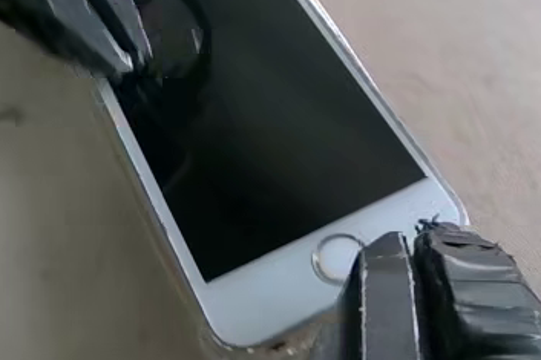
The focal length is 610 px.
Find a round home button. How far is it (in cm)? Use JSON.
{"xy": [333, 258], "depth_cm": 12.3}
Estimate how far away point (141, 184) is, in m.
0.128
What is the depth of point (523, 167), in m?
0.144
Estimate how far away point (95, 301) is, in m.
0.122
